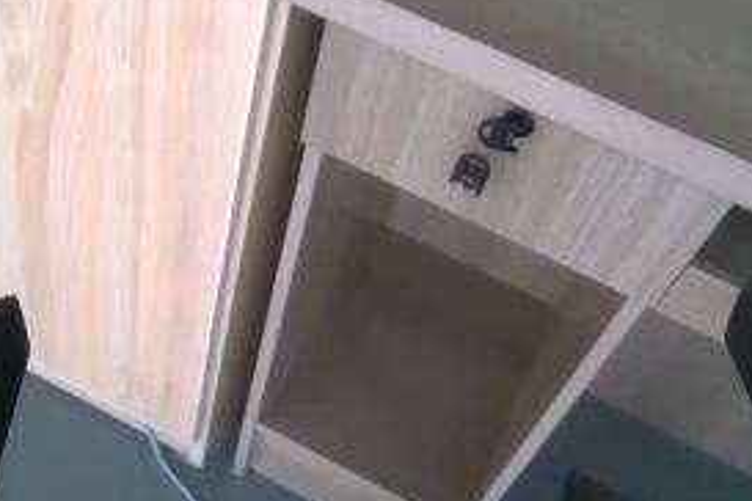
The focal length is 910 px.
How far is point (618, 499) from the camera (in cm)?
122.5
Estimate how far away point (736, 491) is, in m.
1.265
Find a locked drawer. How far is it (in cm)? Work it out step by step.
Location: (593, 207)
Opposite edges: (316, 79), (692, 255)
Apparent span = √((692 - 316)² + (255 - 79)²) = 415 px
True span ≈ 28.7 cm
Distance = focal length · true span / apparent span = 910 · 28.7 / 415 = 62.9 cm
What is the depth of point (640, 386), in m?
1.246
